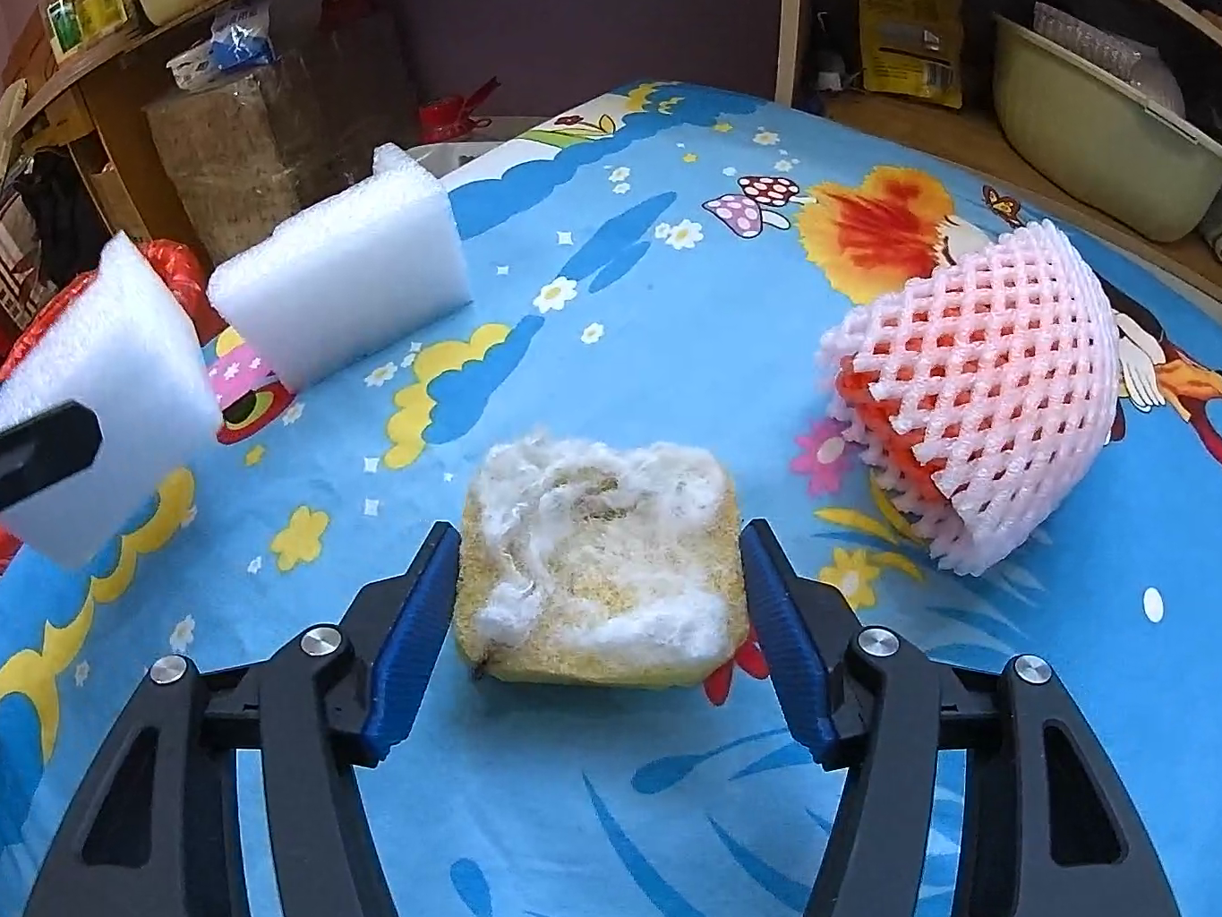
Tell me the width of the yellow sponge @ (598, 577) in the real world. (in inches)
Around 2.4 inches

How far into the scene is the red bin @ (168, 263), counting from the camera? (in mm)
Around 286 millimetres

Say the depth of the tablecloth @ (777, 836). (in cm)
Around 9.1 centimetres

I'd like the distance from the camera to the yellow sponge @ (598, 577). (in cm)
Around 10.9 centimetres

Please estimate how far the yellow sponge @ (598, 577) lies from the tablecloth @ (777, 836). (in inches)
Around 3.0 inches

